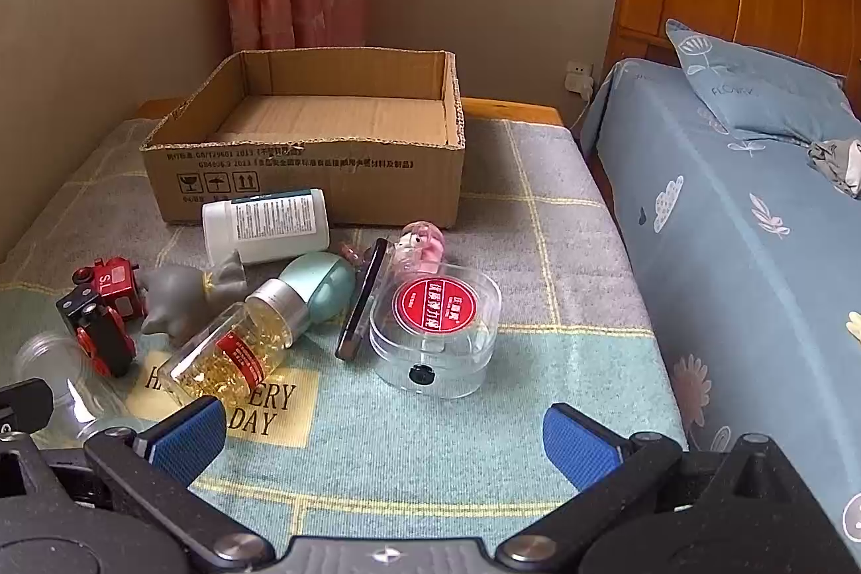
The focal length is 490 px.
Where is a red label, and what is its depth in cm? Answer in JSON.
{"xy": [441, 305], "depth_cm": 28.4}
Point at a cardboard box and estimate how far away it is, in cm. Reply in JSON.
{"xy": [367, 126], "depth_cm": 49.3}
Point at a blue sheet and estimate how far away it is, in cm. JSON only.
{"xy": [754, 261], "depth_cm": 56.6}
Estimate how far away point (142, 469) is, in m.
0.07
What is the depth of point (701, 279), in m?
0.70
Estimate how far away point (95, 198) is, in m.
0.42
